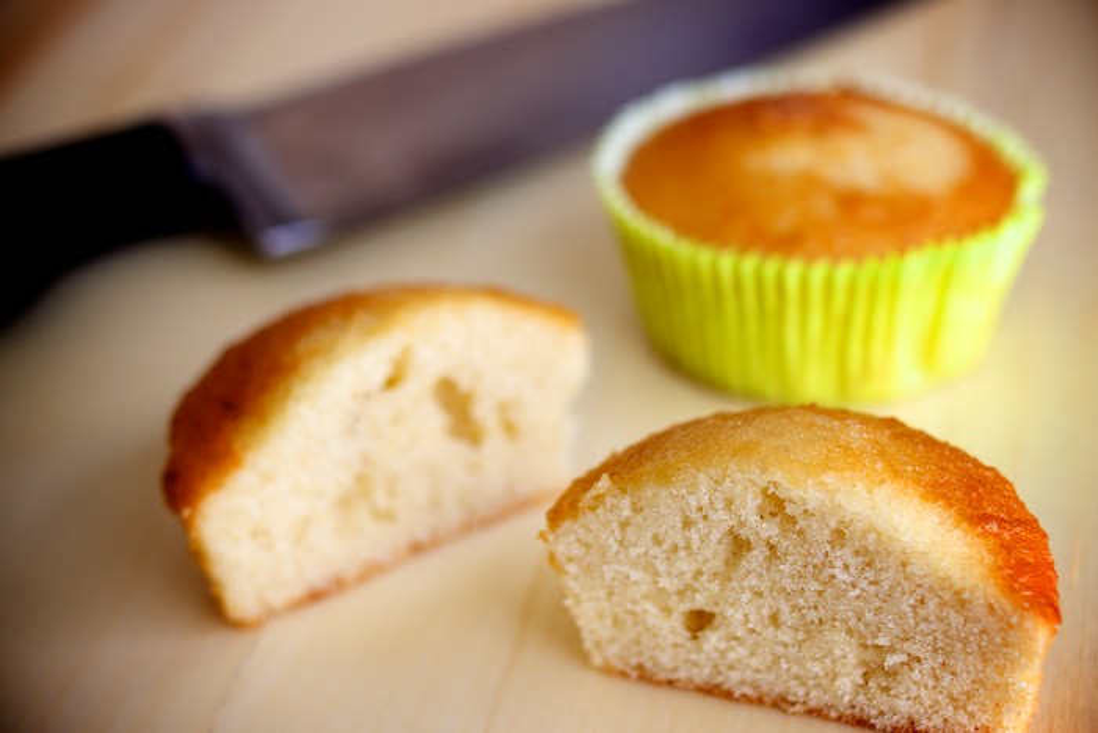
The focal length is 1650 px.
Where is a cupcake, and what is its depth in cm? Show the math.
Pixel: (819, 231)
Opposite edges: (606, 206), (1023, 253)
Apparent size = √((1023 - 606)² + (253 - 206)²) = 420 px
Actual size ≈ 6.5 cm
Distance from the camera = focal length · actual size / apparent size = 1650 · 6.5 / 420 = 25.5 cm
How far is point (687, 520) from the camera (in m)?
0.203
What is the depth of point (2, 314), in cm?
28.2
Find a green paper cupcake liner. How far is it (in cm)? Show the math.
Pixel: (816, 295)
Opposite edges: (625, 251), (1004, 295)
Apparent size = √((1004 - 625)² + (295 - 251)²) = 382 px
Actual size ≈ 5.9 cm
Distance from the camera = focal length · actual size / apparent size = 1650 · 5.9 / 382 = 25.5 cm
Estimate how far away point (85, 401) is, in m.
0.270
